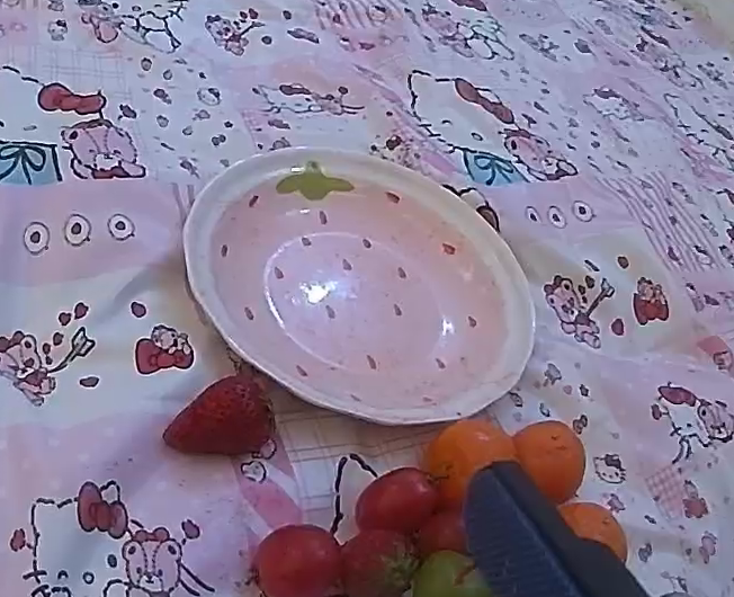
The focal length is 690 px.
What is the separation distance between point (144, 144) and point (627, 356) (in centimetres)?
32.9

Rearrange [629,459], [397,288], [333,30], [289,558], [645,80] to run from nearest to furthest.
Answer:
[289,558]
[629,459]
[397,288]
[333,30]
[645,80]

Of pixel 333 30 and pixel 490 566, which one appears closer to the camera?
pixel 490 566

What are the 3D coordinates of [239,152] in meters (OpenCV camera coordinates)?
(-0.078, -0.091, 0.423)

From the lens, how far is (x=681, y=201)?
0.53 m

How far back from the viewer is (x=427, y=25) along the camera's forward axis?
62.5 centimetres

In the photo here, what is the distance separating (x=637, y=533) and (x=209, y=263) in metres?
0.26

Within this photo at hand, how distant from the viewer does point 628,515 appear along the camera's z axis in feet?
1.08

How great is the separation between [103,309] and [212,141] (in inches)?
5.90

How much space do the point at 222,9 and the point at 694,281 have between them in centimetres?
43.9

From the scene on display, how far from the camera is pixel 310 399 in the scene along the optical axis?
0.985ft

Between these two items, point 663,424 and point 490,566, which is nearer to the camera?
point 490,566

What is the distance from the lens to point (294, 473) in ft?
0.97

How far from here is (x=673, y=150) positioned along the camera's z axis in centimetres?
59.6

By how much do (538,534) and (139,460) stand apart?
0.21 meters

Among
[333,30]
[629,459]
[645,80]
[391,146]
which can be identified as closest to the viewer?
[629,459]

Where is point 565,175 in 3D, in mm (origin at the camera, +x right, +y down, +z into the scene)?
(153, -89, 504)

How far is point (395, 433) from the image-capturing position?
32.9 centimetres

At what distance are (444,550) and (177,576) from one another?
0.343 feet

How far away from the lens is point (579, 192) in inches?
19.44

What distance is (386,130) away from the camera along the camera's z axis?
480 mm

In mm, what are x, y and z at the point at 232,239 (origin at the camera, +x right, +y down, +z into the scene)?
(-74, -33, 378)

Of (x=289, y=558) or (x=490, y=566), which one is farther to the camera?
(x=289, y=558)
